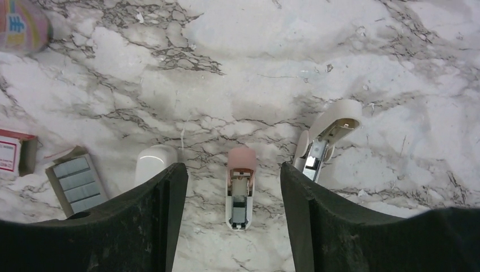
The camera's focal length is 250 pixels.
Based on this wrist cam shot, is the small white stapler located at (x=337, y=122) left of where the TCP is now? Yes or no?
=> no
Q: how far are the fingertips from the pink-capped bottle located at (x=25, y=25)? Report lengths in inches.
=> 8.1 inches from the fingertips.
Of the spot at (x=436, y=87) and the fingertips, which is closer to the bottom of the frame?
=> The fingertips are nearer the bottom of the frame than the spot at (x=436, y=87).
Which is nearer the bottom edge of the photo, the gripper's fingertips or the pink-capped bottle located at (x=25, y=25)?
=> The gripper's fingertips are closer to the bottom edge than the pink-capped bottle located at (x=25, y=25).
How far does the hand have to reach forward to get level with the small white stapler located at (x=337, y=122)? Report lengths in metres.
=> Something like 0.044 metres.
